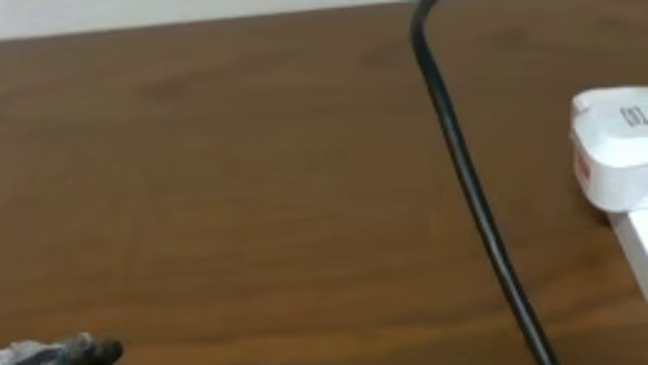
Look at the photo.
Q1. Relative to the camera, is the spot at pixel x=404, y=348 nearer than the spot at pixel x=464, y=68?
A1. yep

Q2. The spot at pixel x=459, y=33 vs the spot at pixel x=489, y=273, which is nearer the lens?
A2. Looks like the spot at pixel x=489, y=273.

Q3. How far from the camera would you say the spot at pixel x=404, y=266 is in metres?
A3. Its depth is about 0.361 m.

